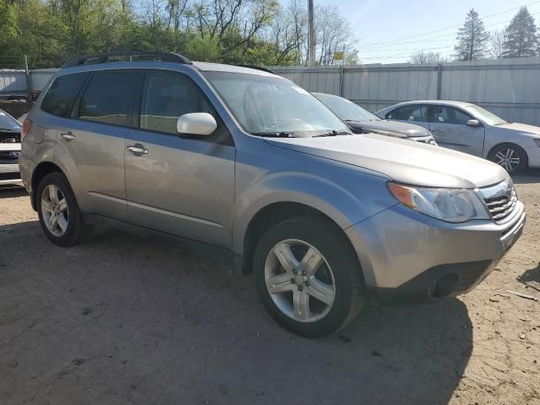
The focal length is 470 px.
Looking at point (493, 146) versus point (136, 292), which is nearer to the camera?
point (136, 292)

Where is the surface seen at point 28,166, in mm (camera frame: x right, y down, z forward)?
(-2587, -386, 5053)

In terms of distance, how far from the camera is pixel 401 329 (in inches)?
131

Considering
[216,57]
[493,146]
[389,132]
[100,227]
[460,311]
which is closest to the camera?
[460,311]

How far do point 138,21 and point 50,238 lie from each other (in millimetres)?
39910

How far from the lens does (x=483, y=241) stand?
2759 mm

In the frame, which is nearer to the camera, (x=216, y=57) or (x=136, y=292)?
(x=136, y=292)

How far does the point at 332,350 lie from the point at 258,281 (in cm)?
68

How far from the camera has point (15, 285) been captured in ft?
13.0

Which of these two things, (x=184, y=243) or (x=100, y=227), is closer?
(x=184, y=243)

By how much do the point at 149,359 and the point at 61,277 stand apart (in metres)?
1.69

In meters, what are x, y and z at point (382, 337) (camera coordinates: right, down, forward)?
(0.76, 0.91, 3.21)

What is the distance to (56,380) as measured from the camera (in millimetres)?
2638

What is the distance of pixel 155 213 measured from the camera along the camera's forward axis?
3918 millimetres

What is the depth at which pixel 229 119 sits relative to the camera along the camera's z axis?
3466 mm

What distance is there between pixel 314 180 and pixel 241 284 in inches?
57.5

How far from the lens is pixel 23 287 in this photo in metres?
3.92

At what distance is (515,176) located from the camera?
9.90 m

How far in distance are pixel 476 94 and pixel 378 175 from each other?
44.3 feet

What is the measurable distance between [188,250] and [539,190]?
21.5ft

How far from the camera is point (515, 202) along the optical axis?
134 inches

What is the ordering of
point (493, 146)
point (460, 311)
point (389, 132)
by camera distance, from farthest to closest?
1. point (493, 146)
2. point (389, 132)
3. point (460, 311)

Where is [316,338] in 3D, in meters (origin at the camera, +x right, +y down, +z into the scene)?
(0.31, 0.89, 3.10)
